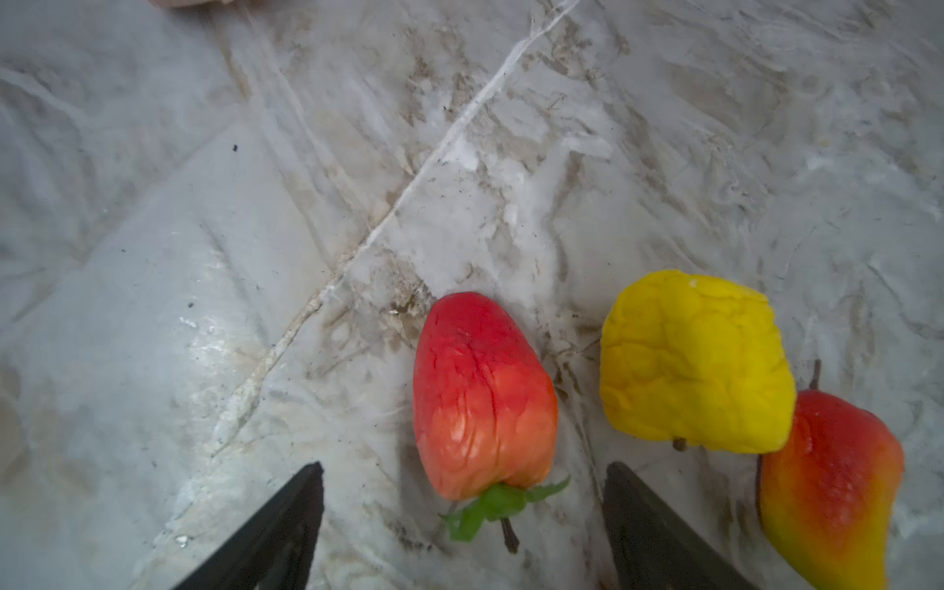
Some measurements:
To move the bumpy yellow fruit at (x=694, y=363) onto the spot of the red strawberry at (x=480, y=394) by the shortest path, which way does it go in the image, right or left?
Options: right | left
left
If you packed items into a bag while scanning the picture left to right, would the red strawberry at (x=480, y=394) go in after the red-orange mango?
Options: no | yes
no
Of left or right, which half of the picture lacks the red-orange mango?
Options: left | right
left
